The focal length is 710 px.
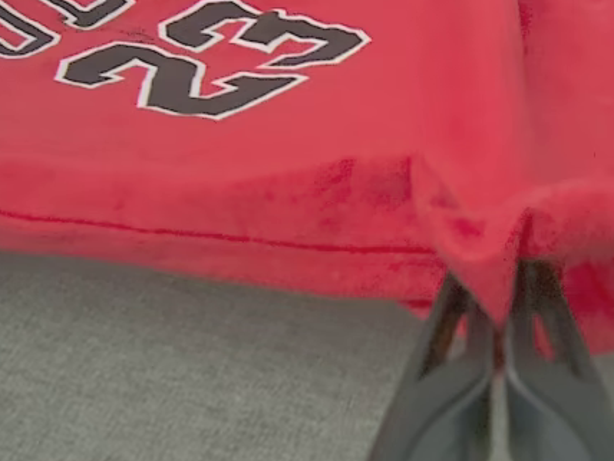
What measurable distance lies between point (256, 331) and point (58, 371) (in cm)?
5.1

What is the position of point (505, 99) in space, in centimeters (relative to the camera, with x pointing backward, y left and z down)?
(-19.2, -5.5, -3.7)

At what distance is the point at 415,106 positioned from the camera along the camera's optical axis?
8.37 inches

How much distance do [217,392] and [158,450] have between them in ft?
0.060

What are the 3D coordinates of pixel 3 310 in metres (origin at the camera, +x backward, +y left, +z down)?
(-0.219, 0.081, 0.022)

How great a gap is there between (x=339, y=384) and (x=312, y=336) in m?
0.017

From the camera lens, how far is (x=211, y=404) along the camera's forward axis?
0.602 ft

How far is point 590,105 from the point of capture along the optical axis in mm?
219

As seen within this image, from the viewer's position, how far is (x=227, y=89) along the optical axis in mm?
244

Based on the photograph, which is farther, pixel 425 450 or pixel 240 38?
pixel 240 38

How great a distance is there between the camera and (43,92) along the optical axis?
9.93 inches

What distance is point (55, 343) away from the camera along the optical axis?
0.207 metres

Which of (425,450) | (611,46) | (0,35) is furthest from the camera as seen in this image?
(0,35)

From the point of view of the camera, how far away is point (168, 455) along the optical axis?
178 millimetres

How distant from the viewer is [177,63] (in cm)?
26.5

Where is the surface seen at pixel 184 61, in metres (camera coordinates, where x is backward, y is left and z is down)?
(-0.266, 0.042, -0.060)

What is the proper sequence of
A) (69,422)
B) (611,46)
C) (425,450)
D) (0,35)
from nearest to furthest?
(425,450) < (69,422) < (611,46) < (0,35)

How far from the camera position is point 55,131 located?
0.747 feet

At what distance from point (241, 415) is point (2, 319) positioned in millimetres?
79

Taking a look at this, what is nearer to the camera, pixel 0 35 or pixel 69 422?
pixel 69 422

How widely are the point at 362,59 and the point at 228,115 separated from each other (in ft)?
0.176

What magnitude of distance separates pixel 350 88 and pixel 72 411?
12.1cm
